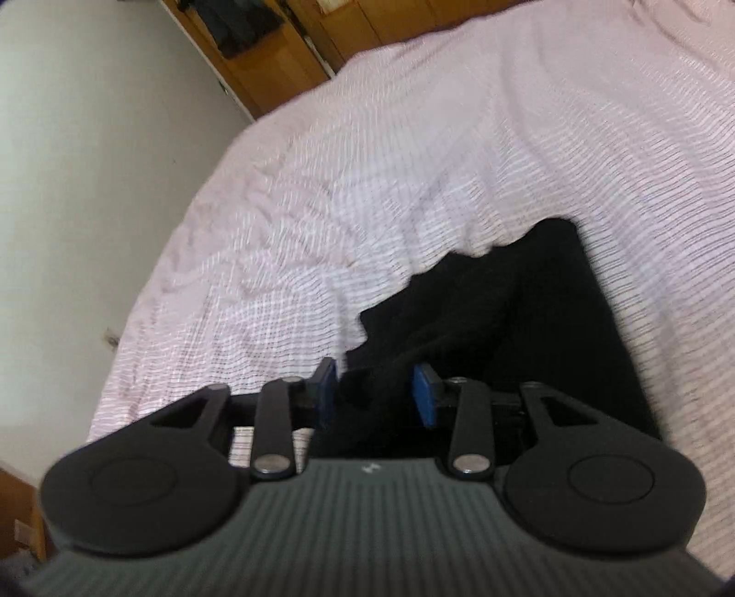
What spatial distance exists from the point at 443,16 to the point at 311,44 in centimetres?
122.9

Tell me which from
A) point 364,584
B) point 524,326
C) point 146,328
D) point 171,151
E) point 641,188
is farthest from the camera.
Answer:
point 171,151

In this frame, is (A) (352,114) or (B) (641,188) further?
(A) (352,114)

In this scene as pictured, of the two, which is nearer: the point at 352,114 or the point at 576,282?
the point at 576,282

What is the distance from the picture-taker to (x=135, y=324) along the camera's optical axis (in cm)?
61.4

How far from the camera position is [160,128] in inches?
81.08

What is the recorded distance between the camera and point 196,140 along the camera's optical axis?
240.2 centimetres

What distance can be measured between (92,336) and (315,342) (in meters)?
1.785

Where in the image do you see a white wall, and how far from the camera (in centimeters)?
(92, 184), 149.3 centimeters

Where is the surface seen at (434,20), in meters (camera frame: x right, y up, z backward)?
(0.422, 1.893, -1.830)

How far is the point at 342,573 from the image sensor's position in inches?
1.46

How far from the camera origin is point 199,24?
2.260 m

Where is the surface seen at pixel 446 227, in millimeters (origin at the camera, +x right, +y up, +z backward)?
(74, 65, -346)

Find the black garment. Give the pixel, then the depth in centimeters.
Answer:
[528,322], 18.4 centimeters

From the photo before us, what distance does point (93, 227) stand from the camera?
4.854ft

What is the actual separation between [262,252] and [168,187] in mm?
2163

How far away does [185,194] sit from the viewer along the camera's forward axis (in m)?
2.221

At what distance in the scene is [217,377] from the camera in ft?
1.262

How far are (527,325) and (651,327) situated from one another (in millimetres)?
105
